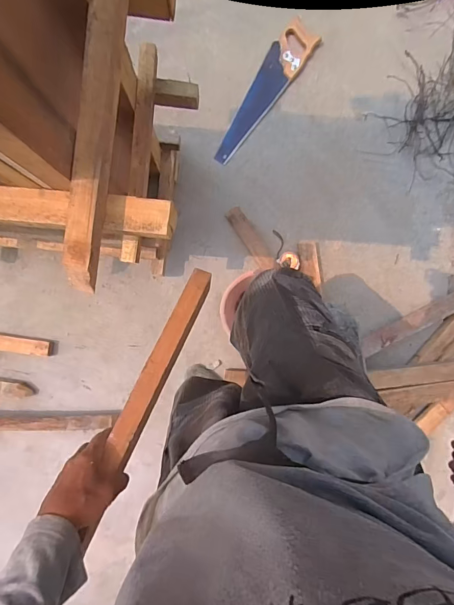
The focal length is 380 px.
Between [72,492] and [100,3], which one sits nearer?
[72,492]

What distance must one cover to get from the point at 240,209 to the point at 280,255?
0.708 feet

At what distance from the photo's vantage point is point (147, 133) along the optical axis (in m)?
0.851

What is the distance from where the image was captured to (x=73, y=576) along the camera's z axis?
432mm

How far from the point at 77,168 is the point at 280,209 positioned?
923 mm

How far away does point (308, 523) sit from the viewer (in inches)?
9.25

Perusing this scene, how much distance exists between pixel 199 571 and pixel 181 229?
1186 millimetres

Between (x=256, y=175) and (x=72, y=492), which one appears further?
(x=256, y=175)

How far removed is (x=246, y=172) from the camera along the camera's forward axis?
1.350m

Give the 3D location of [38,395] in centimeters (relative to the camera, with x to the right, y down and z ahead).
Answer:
(-64.8, 32.0, 132.1)

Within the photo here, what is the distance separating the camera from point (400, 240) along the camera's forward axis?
134.1 cm

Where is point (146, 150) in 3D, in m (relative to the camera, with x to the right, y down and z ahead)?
(-0.178, -0.338, 0.853)

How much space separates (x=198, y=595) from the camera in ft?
0.724

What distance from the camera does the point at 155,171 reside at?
1221 millimetres

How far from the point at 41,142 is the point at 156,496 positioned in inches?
16.95

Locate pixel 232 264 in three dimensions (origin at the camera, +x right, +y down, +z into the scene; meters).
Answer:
(0.019, -0.132, 1.337)

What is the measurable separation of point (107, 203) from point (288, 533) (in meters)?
0.496

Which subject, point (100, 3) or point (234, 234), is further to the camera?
point (234, 234)

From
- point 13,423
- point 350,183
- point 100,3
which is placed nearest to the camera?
point 100,3

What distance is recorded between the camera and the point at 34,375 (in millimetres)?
1327

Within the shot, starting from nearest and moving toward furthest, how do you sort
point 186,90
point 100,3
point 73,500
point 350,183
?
point 73,500, point 100,3, point 186,90, point 350,183

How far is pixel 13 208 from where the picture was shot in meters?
0.576

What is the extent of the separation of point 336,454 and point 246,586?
20.8 centimetres
